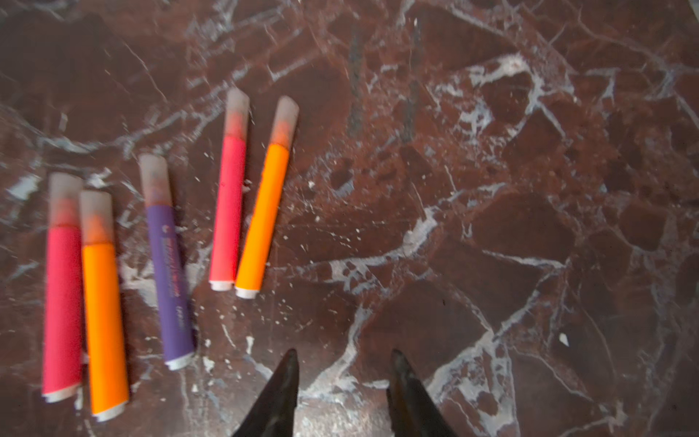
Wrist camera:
Imagine showing someone this image flipped left-to-right; which object would they see farther right, the orange pen @ (256, 252) or the short translucent pinkish pen cap @ (64, 184)? Answer: The short translucent pinkish pen cap.
If a strip of tape covers one side edge of the picture far enough to hide the orange pen @ (256, 252) but not the short translucent pinkish pen cap @ (64, 184), which edge is it on: left or right? Answer: Right.
